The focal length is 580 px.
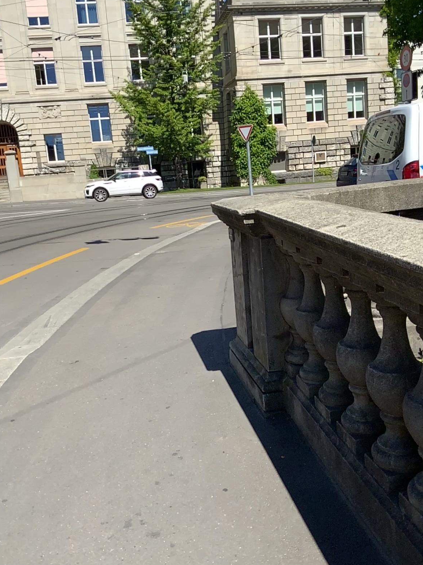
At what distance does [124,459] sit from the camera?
8.76 ft

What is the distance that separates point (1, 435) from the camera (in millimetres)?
3044

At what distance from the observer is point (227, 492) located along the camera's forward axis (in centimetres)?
234

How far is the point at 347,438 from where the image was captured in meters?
2.24

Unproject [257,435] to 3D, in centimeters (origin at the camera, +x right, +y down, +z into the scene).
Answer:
(22, 74, 279)

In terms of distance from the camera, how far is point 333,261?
209cm

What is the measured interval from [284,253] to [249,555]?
1.22m

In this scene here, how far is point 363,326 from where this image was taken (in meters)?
2.10

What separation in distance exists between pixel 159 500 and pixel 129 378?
136 centimetres

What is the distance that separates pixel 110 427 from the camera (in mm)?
3002

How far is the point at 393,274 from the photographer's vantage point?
5.08ft

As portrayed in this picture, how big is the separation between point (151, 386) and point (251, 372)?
0.68 metres

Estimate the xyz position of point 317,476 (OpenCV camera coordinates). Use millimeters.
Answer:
(436, 796, 2373)

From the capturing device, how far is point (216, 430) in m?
2.88

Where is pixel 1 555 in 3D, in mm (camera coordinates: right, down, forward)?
(-760, 988, 2116)

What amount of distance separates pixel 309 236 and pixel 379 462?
2.76 ft

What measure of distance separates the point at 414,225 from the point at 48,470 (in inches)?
76.4
